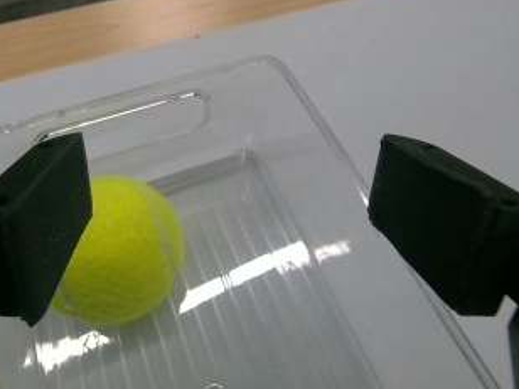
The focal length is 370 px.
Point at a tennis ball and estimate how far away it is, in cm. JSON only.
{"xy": [127, 260], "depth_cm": 14.3}
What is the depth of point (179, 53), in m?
0.28
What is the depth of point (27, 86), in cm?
26.9
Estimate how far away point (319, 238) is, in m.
0.21
